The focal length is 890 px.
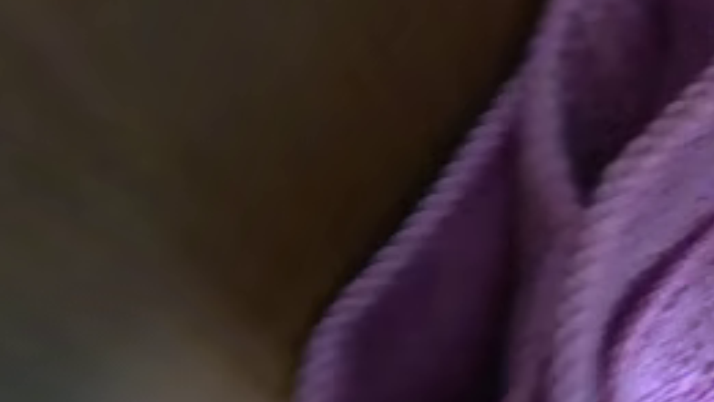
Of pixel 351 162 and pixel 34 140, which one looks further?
pixel 351 162

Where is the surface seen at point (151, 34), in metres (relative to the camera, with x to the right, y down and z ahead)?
(-0.018, -0.015, 0.084)

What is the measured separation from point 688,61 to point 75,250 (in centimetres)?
8.2

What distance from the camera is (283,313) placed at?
0.352 ft

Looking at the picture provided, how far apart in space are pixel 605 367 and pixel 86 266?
56 mm

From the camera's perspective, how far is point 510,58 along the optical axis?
121 millimetres

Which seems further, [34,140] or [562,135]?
[562,135]

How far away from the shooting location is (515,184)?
4.63 inches

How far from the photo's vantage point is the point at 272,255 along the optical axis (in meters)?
0.10

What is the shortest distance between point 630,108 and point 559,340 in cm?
4.2

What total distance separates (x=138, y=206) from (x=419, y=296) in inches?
1.56

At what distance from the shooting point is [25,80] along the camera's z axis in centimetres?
7.8

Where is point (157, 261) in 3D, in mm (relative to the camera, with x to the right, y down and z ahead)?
(-19, 6, 93)

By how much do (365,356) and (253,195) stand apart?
2.7 cm

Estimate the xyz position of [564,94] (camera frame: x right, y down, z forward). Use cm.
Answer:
(2.8, -1.4, 11.6)

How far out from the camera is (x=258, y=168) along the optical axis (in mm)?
98

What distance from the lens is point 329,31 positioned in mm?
98

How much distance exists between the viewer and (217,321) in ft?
0.33

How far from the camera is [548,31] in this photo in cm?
11.7
